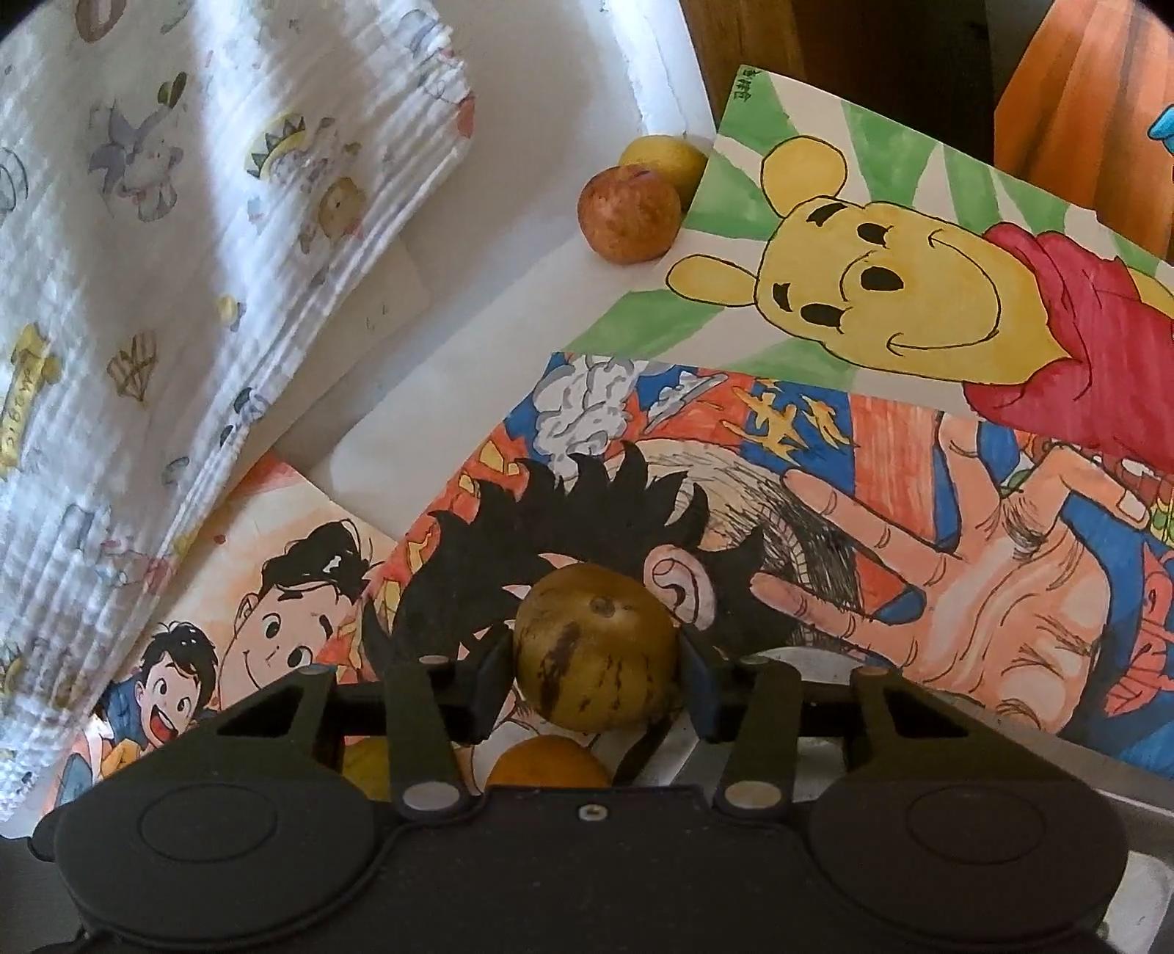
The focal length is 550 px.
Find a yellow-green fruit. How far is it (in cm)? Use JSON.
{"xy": [593, 637], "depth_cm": 12.5}
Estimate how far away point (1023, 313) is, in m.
0.20
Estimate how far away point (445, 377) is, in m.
0.31
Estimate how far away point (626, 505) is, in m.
0.21
